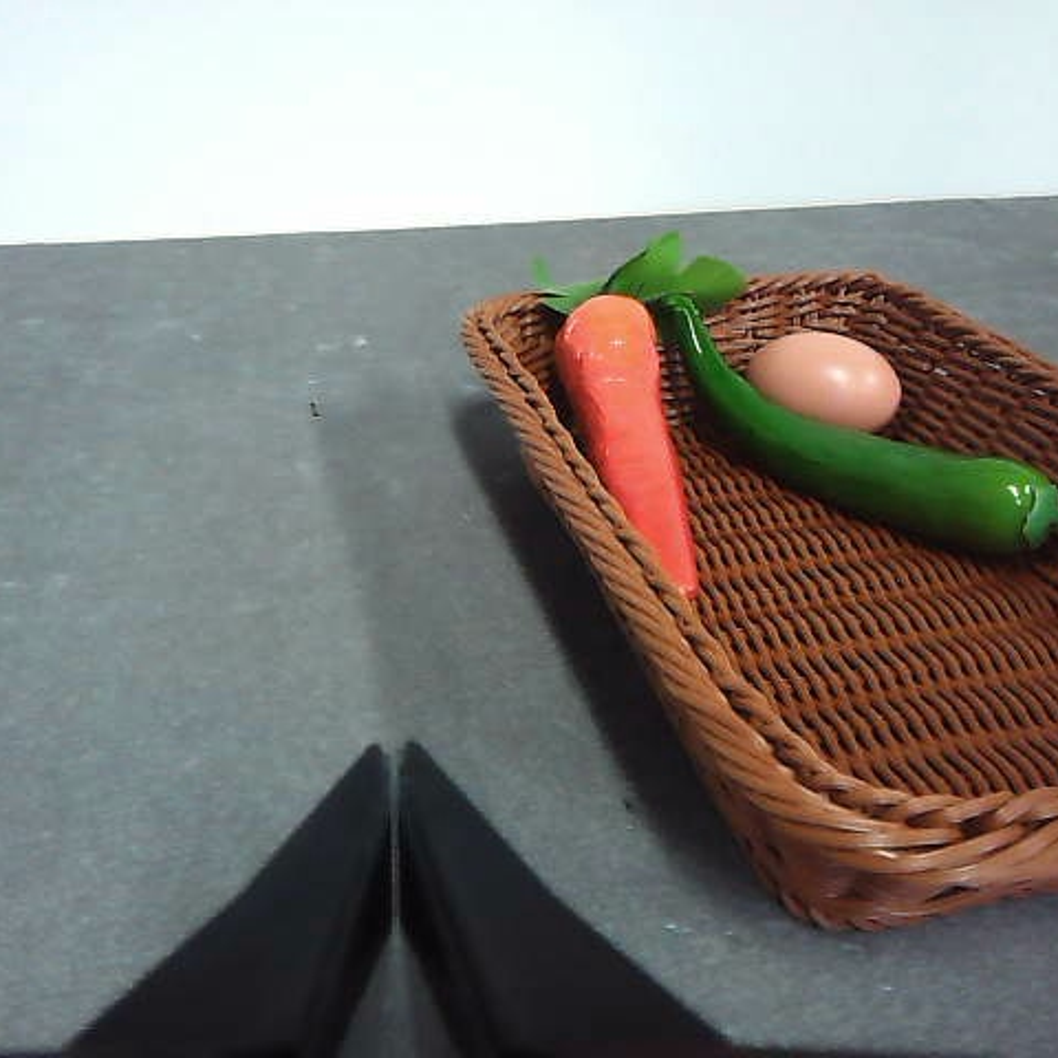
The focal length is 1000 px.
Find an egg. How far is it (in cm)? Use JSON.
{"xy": [827, 375], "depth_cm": 40.0}
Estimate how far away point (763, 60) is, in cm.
70.3
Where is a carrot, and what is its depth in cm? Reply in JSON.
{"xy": [607, 342], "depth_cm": 37.9}
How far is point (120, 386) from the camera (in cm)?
50.6
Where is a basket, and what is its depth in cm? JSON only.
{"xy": [871, 688], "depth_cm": 29.4}
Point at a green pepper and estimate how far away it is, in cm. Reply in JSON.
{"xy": [988, 505], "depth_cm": 32.4}
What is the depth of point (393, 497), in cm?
41.3
